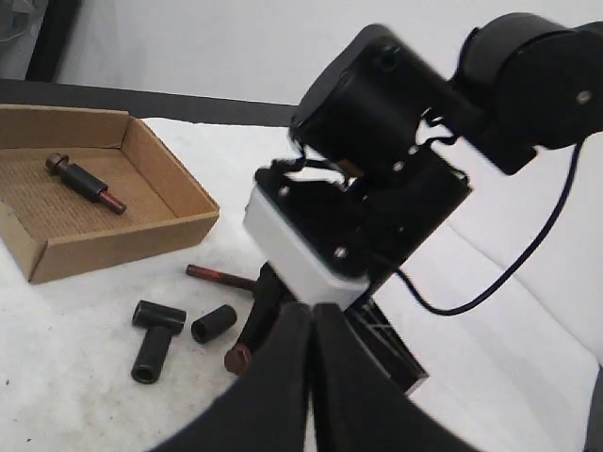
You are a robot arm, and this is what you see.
depth at pixel (91, 26) (inches): 53
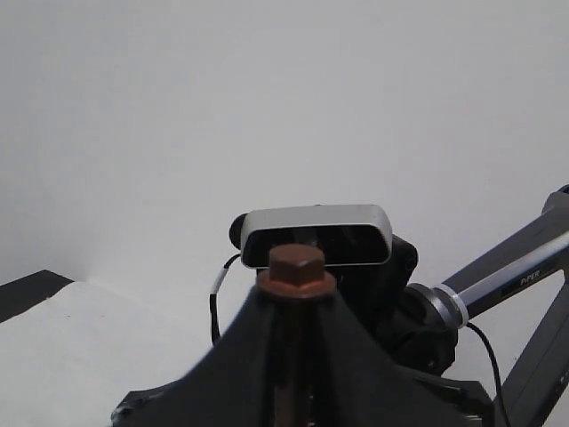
depth at pixel (283, 356) (inches): 4
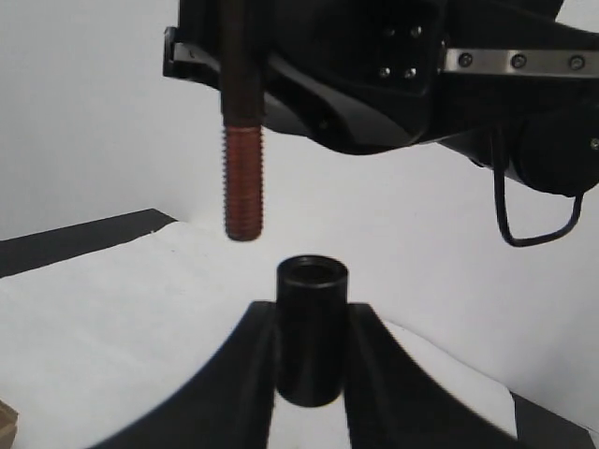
depth at pixel (345, 52) (inches): 5
